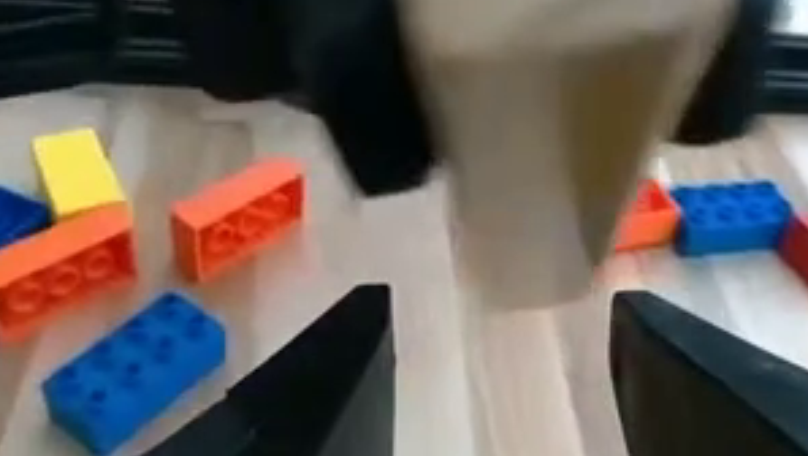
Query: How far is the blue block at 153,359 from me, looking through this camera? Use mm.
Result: 338 mm
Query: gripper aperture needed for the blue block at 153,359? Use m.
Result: 0.036 m
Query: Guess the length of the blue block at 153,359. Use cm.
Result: 6.6 cm
